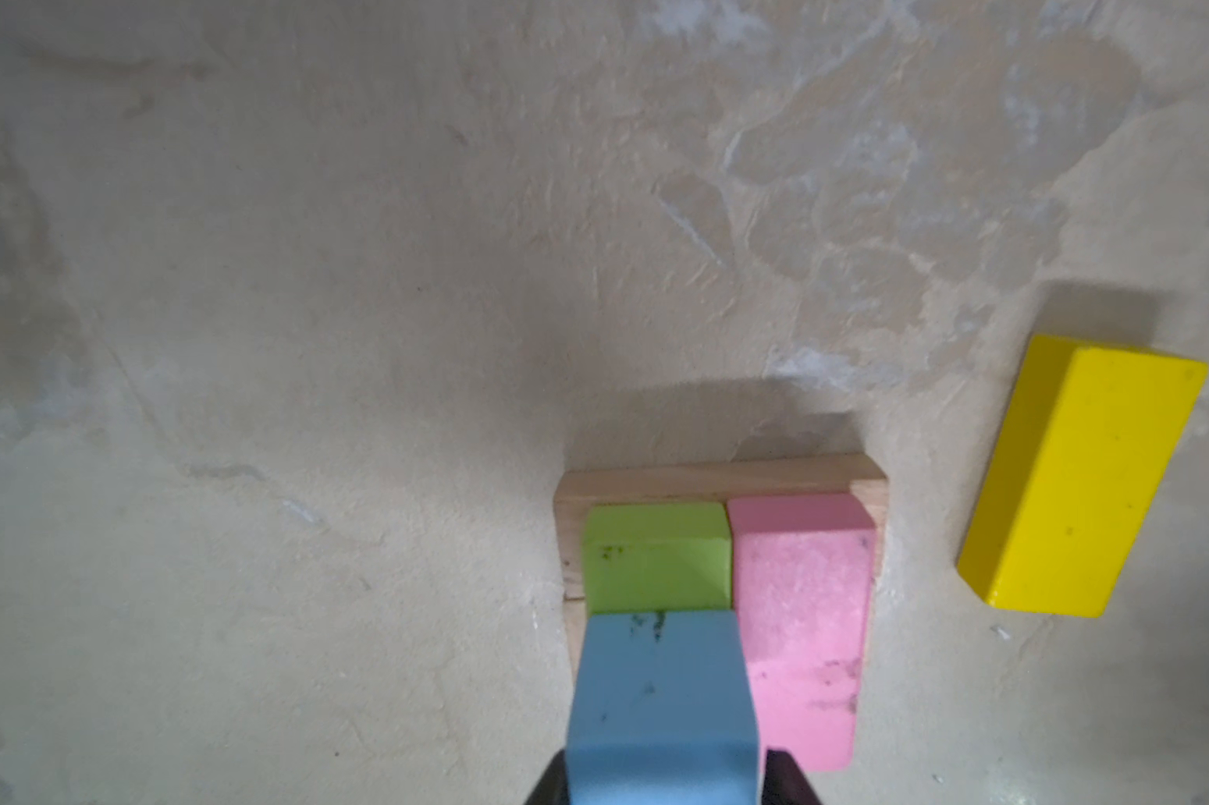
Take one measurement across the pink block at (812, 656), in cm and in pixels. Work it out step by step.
Physical span ≈ 6.2 cm
Edge pixels: (800, 494), (821, 770)
Apparent span = √((821 − 800)² + (770 − 494)²) = 277 px
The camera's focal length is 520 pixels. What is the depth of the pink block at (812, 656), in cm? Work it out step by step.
Distance = focal length × physical span ÷ apparent span = 520 × 6.2 ÷ 277 = 11.6 cm
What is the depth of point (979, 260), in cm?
11.6
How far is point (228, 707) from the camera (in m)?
0.15
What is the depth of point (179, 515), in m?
0.13
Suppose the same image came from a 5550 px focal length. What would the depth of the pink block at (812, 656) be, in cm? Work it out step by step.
Distance = focal length × physical span ÷ apparent span = 5550 × 6.2 ÷ 277 = 124.2 cm
